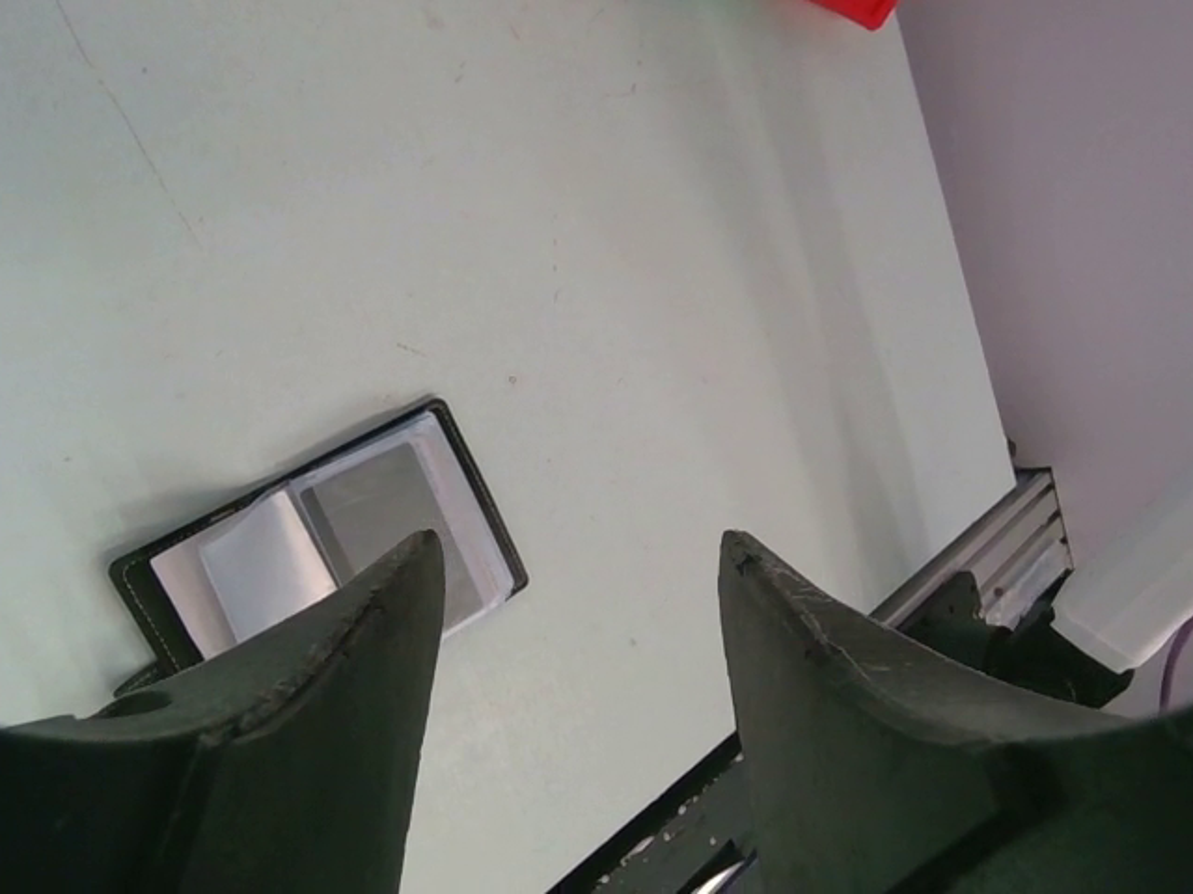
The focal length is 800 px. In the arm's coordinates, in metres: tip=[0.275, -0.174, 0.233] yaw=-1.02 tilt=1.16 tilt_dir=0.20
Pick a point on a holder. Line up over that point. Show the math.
Holder: pixel (386, 507)
Going straight down, the gripper lands at: (251, 562)
Error right in the image ~ 0.055 m
Error up in the image ~ 0.025 m
Image right, in the arm's axes = (cos(yaw), sin(yaw)) = (cos(-1.02), sin(-1.02)) = (0.523, -0.852)
Image up, in the arm's axes = (-sin(yaw), cos(yaw)) = (0.852, 0.523)
Move = error right * image right + error up * image up = 0.055 * (0.523, -0.852) + 0.025 * (0.852, 0.523) = (0.050, -0.034) m
Target = tip + move = (0.275, -0.174) + (0.050, -0.034) = (0.325, -0.208) m
Length of the move = sqrt(0.050**2 + (-0.034)**2) = 0.060 m
Lined up before moving (within 0.02 m)? 0.060 >= 0.02, so no
